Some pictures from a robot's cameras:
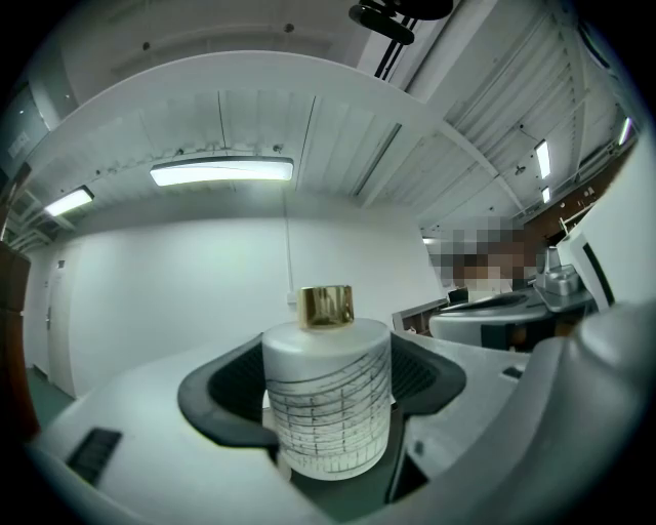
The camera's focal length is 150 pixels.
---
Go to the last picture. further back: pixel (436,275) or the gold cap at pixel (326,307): pixel (436,275)
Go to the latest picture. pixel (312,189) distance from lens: 173 centimetres
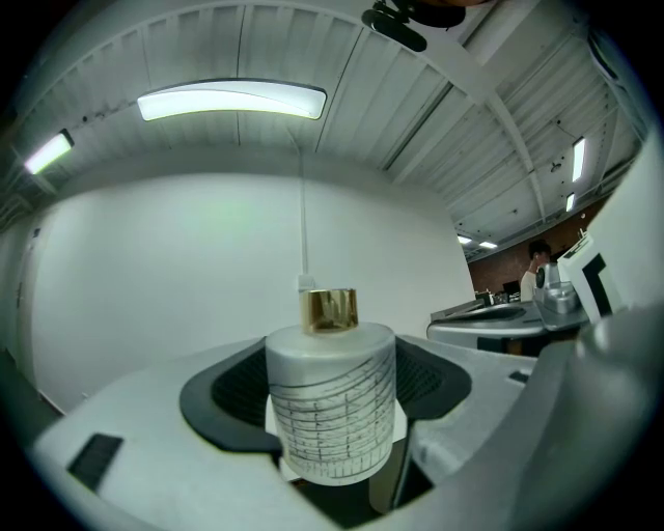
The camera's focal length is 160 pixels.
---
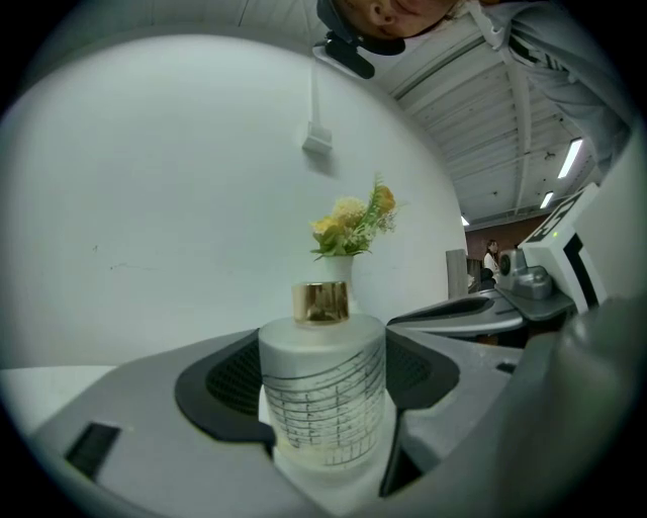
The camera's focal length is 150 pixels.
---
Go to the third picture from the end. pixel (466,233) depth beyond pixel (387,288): 204 centimetres
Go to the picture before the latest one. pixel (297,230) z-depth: 96 centimetres
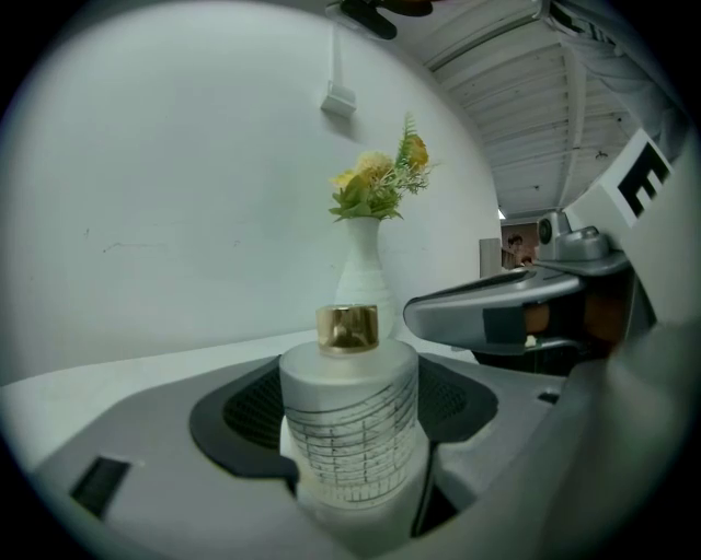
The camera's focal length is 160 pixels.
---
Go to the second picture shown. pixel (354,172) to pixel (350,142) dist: 28 centimetres
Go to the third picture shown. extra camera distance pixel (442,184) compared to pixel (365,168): 56 centimetres
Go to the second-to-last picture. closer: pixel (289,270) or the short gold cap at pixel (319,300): the short gold cap at pixel (319,300)
